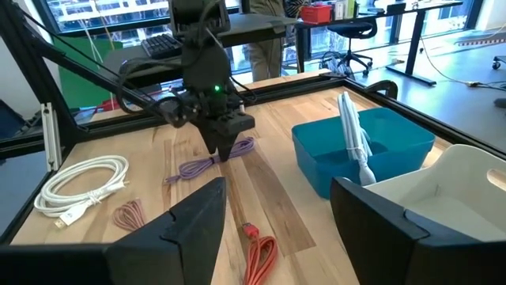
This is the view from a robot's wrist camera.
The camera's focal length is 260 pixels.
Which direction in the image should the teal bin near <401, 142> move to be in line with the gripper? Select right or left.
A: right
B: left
B
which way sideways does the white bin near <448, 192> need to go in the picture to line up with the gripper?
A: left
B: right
A
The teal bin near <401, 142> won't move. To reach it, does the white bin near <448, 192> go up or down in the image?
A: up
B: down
A
